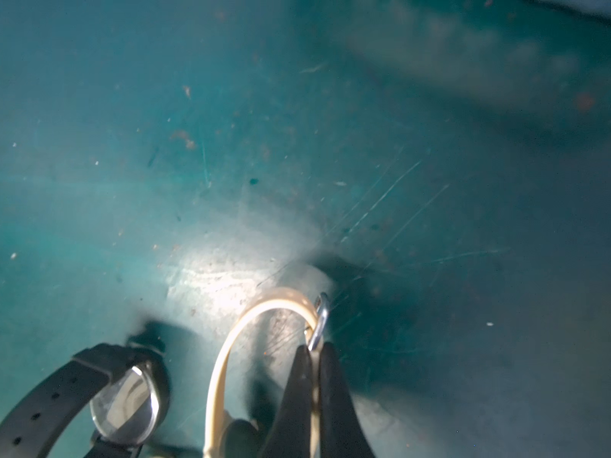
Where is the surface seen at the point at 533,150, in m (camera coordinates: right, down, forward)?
(0.095, -0.031, 0.106)

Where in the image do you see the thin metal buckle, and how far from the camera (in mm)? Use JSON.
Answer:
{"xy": [321, 318], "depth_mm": 99}

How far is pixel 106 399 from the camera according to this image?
12.9cm

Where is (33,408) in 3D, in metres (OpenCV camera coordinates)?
(-0.094, 0.058, 0.091)

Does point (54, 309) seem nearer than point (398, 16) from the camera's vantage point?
No

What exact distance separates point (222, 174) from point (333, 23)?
3.40 inches

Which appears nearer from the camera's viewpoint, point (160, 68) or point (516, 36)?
point (516, 36)

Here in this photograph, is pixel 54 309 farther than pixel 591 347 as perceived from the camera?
Yes

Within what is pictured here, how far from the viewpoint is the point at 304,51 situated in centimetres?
12.2

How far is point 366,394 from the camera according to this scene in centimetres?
11.7

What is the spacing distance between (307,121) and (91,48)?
0.436ft

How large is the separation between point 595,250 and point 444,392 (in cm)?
8.1

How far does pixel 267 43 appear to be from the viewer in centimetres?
12.6

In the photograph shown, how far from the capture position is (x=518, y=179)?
10.7 cm

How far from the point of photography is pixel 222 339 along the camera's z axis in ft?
0.42

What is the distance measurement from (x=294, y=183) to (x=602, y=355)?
14.1 cm

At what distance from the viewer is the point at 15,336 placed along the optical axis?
149mm

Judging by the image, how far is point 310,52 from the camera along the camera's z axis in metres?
0.12
